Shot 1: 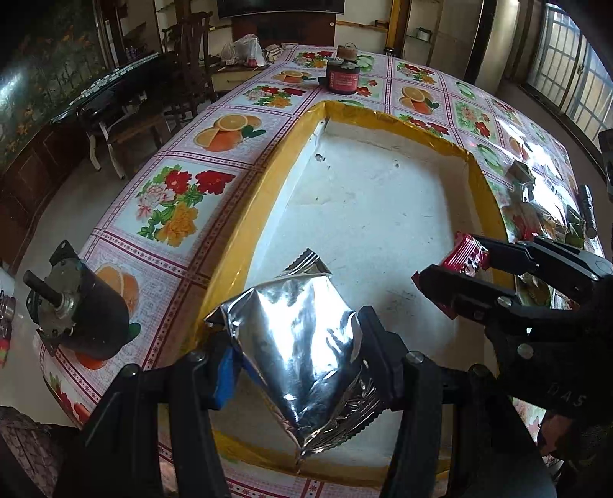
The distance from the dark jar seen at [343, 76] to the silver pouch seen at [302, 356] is 0.400 m.
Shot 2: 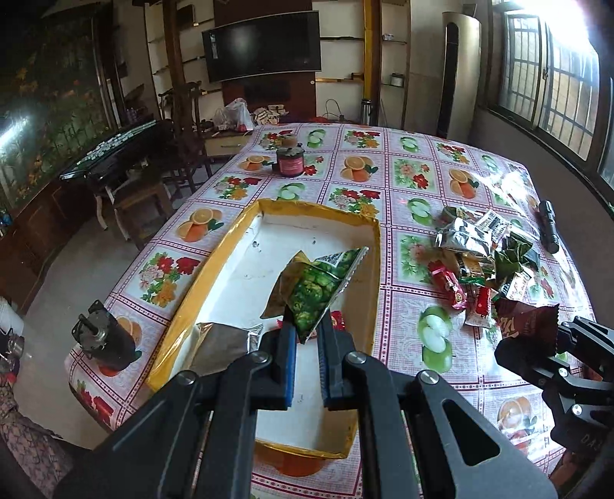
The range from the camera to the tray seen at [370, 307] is 0.234 m.
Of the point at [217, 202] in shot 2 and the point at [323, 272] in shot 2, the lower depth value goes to the point at [323, 272] in shot 2.
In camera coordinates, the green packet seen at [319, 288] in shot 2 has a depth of 0.106 m.
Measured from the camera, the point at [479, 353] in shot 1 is 0.125 m away.
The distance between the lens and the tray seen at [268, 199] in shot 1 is 0.154 m.
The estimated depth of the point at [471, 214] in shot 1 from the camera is 0.192 m.
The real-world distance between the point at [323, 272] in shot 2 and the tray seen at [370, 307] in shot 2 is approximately 0.145 m.
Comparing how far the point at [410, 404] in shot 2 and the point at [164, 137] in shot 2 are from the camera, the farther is the point at [164, 137] in shot 2.
